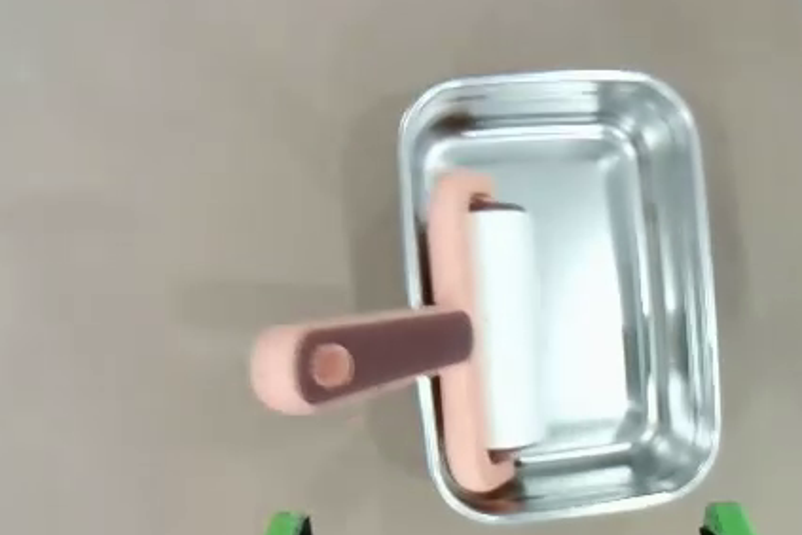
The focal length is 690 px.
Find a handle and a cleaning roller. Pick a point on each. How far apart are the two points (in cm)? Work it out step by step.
Handle: at (306, 367), depth ≈ 17.2 cm
Cleaning roller: at (471, 338), depth ≈ 27.7 cm
Difference in the image plane ≈ 3.9 cm
Depth difference = 27.7 − 17.2 = 10.5 cm
Straight-line distance = √(difference in the image plane² + depth difference²) = √(3.9² + 10.5²) = 11.2 cm
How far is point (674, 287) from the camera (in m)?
0.31
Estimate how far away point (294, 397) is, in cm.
16.9
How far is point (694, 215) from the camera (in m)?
0.29
